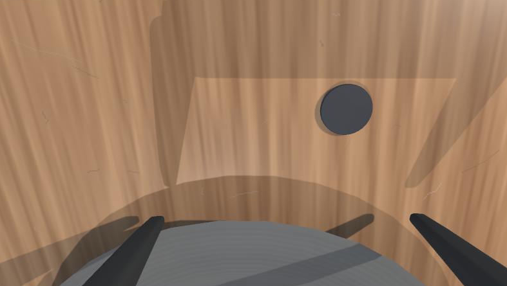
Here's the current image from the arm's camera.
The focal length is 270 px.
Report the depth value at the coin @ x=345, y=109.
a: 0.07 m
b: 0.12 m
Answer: b
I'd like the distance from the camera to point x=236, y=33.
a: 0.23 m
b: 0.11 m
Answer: b
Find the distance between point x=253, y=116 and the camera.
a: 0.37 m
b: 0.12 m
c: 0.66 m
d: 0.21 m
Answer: b
